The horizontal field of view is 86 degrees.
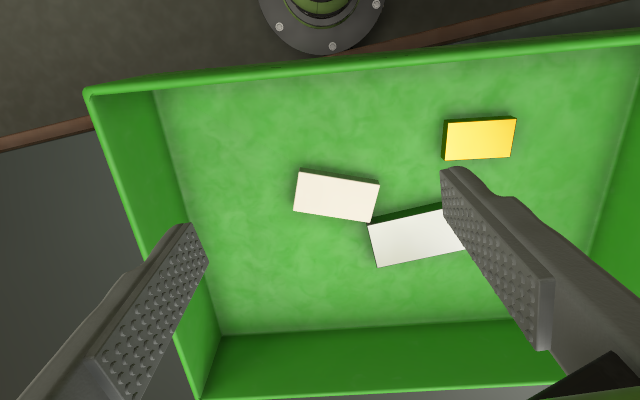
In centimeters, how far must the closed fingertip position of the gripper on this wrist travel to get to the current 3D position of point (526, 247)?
8.1

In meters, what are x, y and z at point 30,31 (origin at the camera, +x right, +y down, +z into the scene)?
(-0.998, -0.581, 1.182)

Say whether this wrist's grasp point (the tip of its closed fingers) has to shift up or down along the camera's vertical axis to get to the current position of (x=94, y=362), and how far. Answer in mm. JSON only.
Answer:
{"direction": "down", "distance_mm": 32}

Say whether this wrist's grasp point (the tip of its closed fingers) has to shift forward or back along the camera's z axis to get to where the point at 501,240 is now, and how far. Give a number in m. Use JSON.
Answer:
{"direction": "back", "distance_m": 0.057}

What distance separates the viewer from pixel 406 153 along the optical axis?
539mm

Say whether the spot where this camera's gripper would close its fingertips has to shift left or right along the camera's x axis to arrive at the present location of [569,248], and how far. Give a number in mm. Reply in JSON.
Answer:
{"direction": "right", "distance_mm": 59}

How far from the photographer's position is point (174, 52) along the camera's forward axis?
1207 millimetres

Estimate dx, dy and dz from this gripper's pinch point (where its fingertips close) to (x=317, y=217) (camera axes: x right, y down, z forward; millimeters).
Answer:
(-3, 22, 443)

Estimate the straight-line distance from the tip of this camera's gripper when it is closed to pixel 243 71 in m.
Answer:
0.27

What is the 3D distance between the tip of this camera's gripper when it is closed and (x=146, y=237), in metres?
0.39

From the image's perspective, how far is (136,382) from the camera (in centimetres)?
9.6

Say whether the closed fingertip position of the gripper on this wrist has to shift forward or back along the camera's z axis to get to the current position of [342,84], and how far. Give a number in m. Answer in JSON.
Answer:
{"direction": "forward", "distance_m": 0.350}

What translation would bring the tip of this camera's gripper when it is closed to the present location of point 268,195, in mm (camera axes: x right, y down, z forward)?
(-84, -16, 426)

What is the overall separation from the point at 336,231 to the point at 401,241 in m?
0.11

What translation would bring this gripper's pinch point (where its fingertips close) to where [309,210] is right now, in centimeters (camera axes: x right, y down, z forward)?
(-1.6, 0.9, 41.2)

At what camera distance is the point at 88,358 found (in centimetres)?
8.4

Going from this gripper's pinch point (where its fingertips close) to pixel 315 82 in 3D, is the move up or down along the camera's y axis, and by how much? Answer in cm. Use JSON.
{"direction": "up", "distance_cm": 17.8}

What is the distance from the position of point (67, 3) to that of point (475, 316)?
5.009 ft

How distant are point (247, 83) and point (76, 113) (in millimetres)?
1159

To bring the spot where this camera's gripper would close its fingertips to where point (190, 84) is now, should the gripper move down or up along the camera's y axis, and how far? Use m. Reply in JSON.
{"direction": "up", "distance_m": 0.131}
